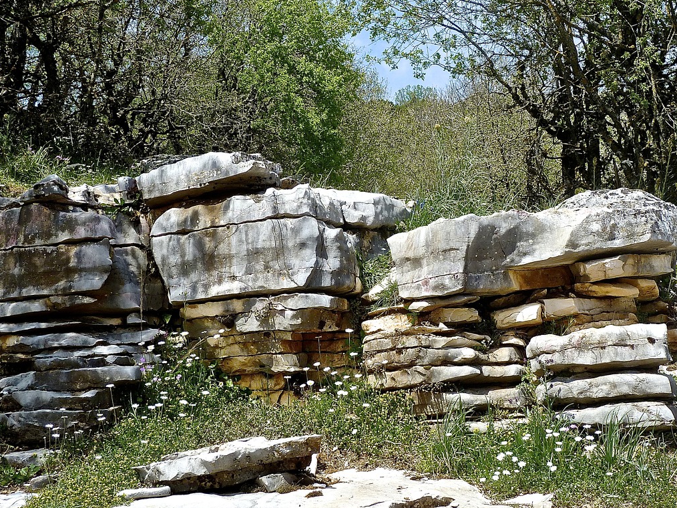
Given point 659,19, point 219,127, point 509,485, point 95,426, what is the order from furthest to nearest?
1. point 219,127
2. point 659,19
3. point 95,426
4. point 509,485

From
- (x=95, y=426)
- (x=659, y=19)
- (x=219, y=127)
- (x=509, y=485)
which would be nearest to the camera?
(x=509, y=485)

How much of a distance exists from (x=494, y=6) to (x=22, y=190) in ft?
20.8

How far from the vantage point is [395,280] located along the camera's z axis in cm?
680

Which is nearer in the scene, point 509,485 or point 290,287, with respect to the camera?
point 509,485

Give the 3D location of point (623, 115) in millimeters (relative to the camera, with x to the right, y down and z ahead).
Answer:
(4112, -1986, 9966)

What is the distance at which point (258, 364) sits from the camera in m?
6.65

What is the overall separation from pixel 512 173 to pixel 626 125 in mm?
1713

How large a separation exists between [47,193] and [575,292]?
4871 millimetres

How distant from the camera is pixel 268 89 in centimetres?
1209

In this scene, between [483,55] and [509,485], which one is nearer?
[509,485]

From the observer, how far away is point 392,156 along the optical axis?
14986mm

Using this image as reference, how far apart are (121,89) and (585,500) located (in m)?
8.75

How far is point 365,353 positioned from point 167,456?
86.0 inches

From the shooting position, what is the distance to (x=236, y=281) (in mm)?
6677

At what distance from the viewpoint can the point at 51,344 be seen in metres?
6.17

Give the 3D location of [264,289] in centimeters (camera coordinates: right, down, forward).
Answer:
(-69, 33, 659)

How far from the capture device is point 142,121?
10.7 meters

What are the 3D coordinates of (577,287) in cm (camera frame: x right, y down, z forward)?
(213, 30, 618)

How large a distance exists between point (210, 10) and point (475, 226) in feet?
27.9

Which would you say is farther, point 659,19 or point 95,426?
point 659,19

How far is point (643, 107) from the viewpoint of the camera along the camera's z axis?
8.79 metres

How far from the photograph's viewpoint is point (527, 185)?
32.6 feet
